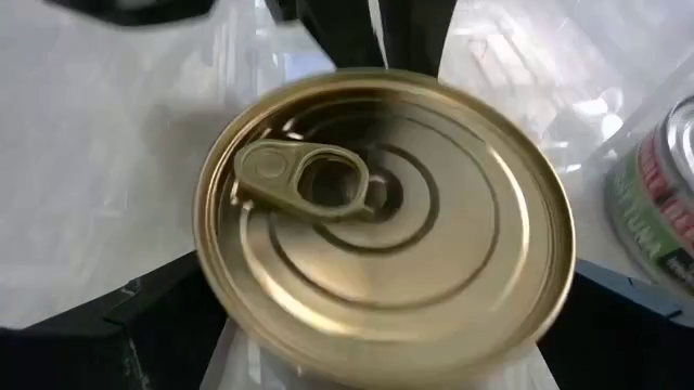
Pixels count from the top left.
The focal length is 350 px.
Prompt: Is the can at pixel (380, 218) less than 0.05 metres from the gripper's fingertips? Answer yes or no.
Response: yes

